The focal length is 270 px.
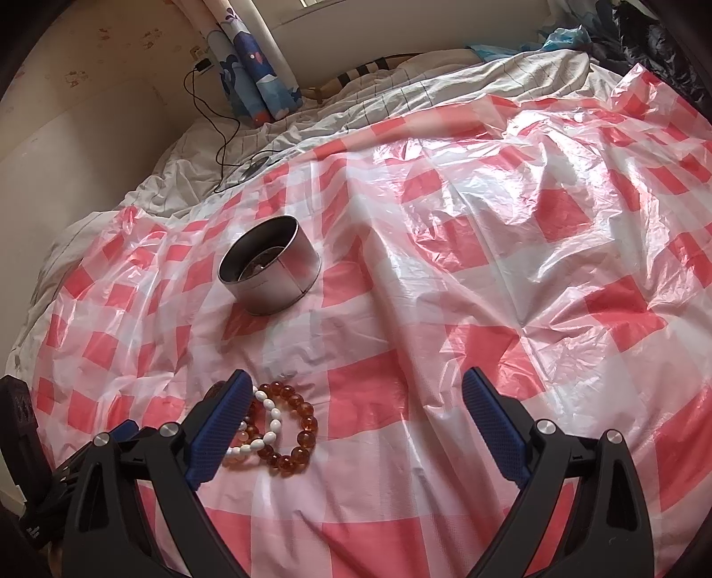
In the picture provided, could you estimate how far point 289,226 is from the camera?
0.276m

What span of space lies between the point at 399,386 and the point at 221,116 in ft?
3.509

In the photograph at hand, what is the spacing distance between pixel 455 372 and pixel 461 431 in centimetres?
3.2

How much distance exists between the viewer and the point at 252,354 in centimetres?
22.5

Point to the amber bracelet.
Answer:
[302, 427]

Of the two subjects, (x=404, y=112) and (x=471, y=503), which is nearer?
(x=471, y=503)

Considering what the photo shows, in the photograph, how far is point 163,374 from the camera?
277 mm

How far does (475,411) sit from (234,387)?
0.310 feet

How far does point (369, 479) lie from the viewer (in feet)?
0.402

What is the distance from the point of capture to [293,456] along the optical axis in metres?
0.151

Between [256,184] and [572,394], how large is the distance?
55.8 centimetres

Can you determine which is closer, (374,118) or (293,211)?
(293,211)

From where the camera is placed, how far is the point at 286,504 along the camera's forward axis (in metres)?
0.129

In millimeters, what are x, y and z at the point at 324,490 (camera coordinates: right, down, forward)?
(-19, 111, 129)

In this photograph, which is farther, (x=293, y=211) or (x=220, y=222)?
(x=220, y=222)

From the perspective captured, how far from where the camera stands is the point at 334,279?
24.6cm

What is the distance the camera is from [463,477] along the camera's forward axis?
0.098m

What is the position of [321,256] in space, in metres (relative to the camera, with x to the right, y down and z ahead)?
(-0.038, -0.044, 0.284)
